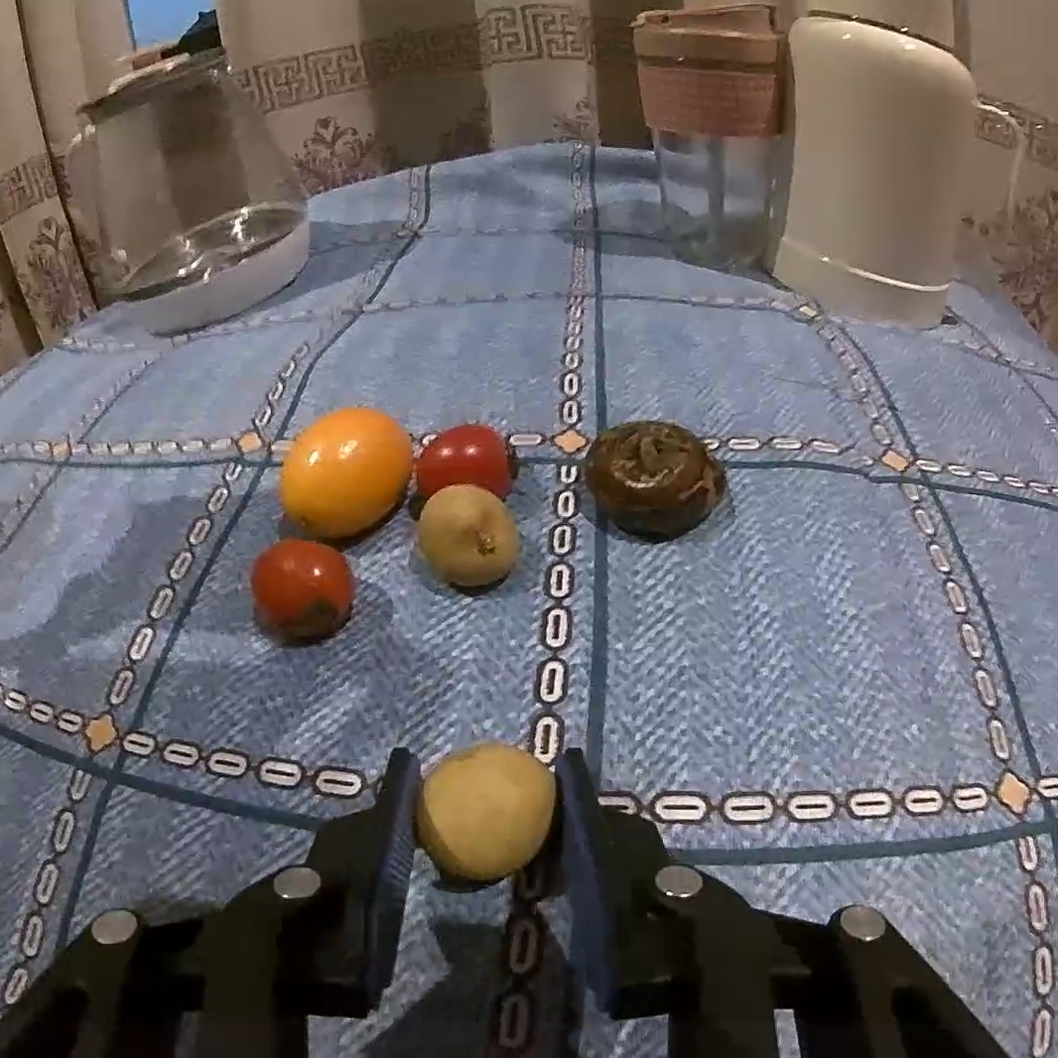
Q1. Would moving the large orange fruit at (345, 472) leftward in the camera view bring it horizontally closer to the dark brown fruit at (653, 477)? Answer in JSON.
A1. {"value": "no"}

Q2. To carry the pale yellow-green fruit at (486, 810) over to the dark brown fruit at (653, 477), should the arm head toward the right side of the frame? Answer in JSON.
A2. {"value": "yes"}

Q3. For a loop over y counting up from 0 in top-left-origin pixel coordinates, which is reached first, the pale yellow-green fruit at (486, 810) or the small yellowish fruit at (469, 537)? Answer in JSON.
A3. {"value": "the small yellowish fruit"}

